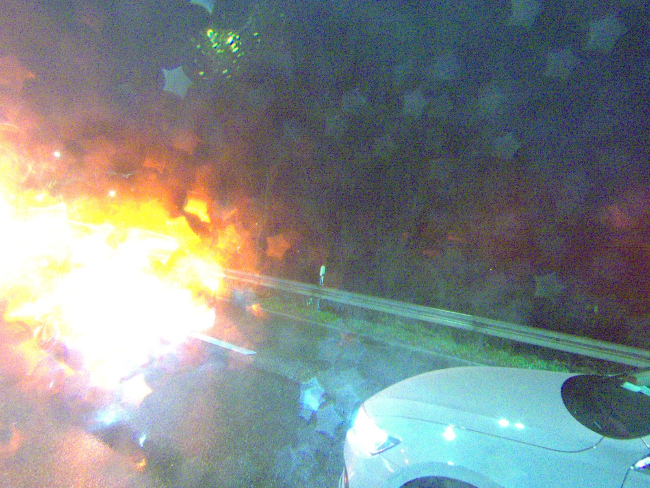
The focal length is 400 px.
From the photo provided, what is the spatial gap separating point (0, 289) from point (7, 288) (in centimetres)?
27

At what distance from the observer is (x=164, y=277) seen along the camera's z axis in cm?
479

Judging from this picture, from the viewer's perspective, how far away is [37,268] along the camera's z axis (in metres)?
4.80

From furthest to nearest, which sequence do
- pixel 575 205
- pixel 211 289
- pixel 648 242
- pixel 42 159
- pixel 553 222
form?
1. pixel 42 159
2. pixel 553 222
3. pixel 575 205
4. pixel 648 242
5. pixel 211 289

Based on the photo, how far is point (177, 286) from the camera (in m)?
4.81

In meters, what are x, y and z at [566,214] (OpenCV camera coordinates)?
(14.22, -1.65, 23.05)

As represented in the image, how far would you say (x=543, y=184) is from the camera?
43.7 ft

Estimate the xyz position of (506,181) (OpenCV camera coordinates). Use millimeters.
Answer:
(5539, -1833, 12041)

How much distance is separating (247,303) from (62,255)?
6115 millimetres

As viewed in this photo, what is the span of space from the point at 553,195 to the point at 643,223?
45.5 feet

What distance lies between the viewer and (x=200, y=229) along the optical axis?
23013mm

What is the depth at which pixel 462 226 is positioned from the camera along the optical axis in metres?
12.3

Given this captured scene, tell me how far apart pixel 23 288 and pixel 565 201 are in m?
27.5

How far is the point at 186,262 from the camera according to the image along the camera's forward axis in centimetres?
497

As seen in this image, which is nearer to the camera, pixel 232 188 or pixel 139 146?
pixel 232 188

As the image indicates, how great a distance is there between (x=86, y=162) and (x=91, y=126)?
2935 millimetres

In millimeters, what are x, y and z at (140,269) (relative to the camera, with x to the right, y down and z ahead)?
(-2013, 272, 4469)

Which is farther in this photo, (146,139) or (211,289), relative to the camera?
(146,139)

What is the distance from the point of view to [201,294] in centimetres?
502

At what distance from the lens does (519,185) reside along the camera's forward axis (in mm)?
13865

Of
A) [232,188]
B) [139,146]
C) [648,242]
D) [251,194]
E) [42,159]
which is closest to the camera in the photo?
[648,242]

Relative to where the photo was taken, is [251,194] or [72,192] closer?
[251,194]

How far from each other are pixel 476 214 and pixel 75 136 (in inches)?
1324
